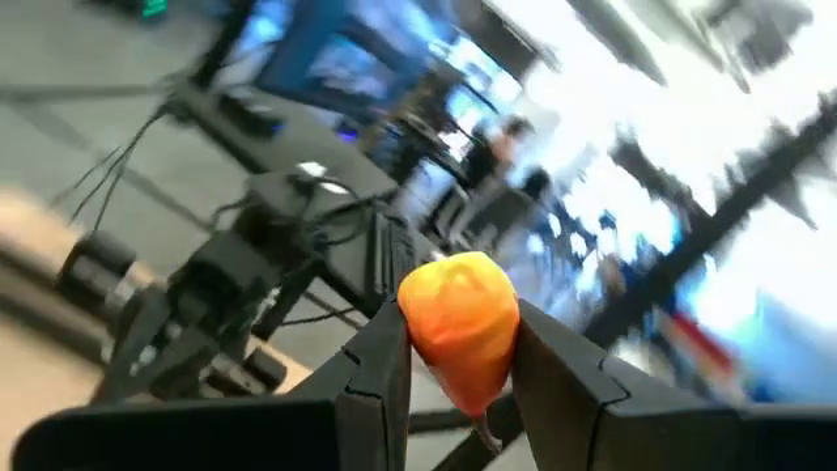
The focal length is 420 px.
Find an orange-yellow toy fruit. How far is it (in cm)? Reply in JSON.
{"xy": [458, 296], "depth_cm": 9.1}
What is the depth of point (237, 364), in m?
0.352
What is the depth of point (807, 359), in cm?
345.0
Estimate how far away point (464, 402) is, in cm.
9.8
